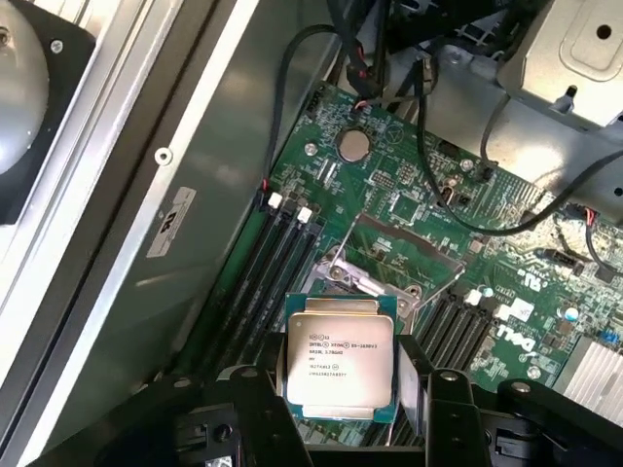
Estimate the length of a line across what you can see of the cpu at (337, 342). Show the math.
Physical size ~ 4.4 cm
Opposite edges: (337, 295), (338, 420)
Size in the image = sqrt((338 - 337)**2 + (420 - 295)**2) = 125 px
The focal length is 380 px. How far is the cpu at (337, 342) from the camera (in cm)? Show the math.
Depth = focal length * physical size / size in the image = 380 * 4.4 / 125 = 13.4 cm
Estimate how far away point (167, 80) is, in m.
0.102
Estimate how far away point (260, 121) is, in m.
0.192
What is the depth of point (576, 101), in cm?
16.2
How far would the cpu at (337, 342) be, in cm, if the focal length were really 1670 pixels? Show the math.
Depth = focal length * physical size / size in the image = 1670 * 4.4 / 125 = 58.8 cm
